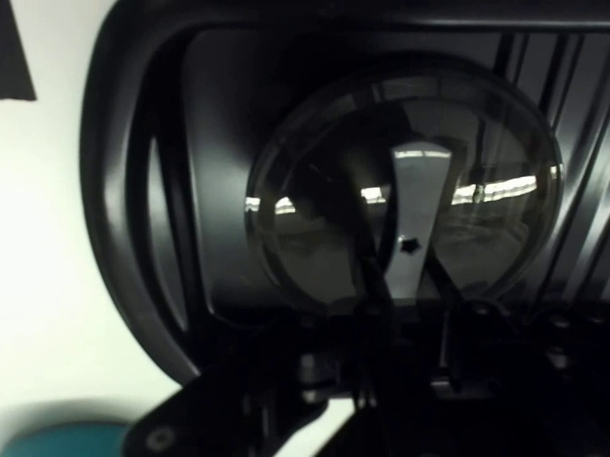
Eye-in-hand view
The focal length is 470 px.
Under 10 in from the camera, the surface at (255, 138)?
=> yep
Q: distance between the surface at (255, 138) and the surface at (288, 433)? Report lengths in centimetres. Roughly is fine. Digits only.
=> 9
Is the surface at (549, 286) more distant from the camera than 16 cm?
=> yep
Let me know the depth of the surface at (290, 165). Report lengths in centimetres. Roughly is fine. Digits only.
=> 15
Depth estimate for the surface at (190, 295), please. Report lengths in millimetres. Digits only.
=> 178
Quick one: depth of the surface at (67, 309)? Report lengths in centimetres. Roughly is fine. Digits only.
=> 19
